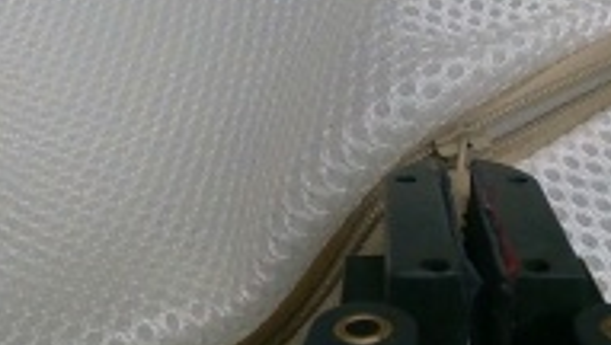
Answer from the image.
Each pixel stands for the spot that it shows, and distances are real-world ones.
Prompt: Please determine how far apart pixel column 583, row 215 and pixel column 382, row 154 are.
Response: About 4.0 cm

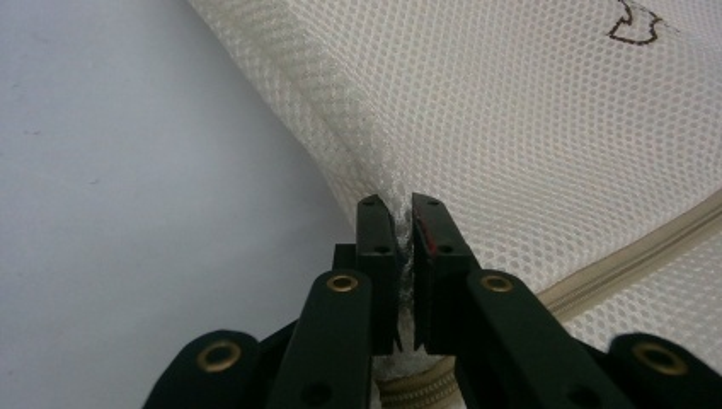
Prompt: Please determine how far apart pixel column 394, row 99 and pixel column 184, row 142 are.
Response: About 9.3 cm

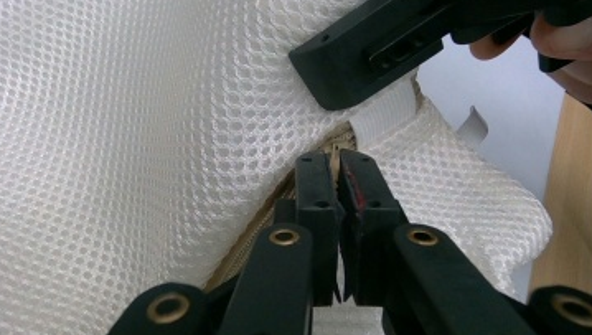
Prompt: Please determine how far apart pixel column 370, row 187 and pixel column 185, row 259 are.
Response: About 8.4 cm

